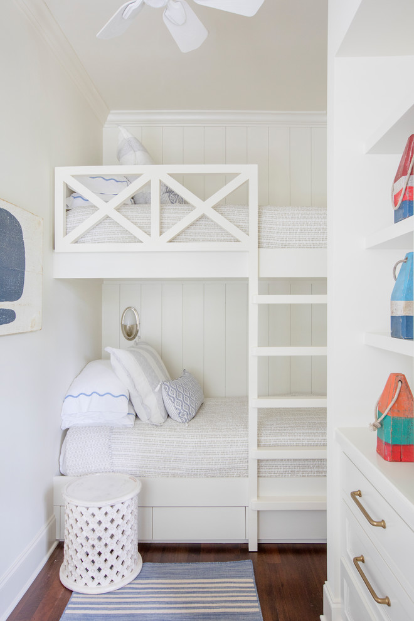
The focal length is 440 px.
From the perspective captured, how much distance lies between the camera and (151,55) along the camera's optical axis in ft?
8.00

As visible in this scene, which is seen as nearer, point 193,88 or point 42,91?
point 42,91

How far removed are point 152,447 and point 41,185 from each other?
1.42 meters

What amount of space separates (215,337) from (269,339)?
1.31ft

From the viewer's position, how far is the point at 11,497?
181 centimetres

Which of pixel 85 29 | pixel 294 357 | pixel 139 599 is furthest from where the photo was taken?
pixel 294 357

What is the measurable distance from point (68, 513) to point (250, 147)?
8.70 feet

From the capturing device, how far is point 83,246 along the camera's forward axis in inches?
89.1

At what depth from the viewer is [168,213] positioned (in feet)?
7.42

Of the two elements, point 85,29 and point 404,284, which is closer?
point 404,284

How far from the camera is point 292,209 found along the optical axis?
7.40 feet

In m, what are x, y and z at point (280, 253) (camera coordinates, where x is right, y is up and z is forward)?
(0.37, 0.29, 2.24)

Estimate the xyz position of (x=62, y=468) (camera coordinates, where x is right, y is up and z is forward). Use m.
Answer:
(-0.75, -0.82, 2.30)

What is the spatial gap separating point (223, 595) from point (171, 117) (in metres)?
2.94

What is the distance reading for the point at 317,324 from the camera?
329 centimetres

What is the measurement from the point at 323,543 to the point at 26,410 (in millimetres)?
1626

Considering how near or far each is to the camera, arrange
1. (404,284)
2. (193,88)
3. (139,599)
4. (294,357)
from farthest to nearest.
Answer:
(294,357), (193,88), (139,599), (404,284)

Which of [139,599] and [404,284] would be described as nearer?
[404,284]

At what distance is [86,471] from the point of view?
2.28 metres

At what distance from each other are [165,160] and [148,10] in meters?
1.28

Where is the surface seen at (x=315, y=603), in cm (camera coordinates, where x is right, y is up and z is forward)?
(44, -119, 180)

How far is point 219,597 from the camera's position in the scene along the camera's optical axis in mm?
1838

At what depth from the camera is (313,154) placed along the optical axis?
330cm
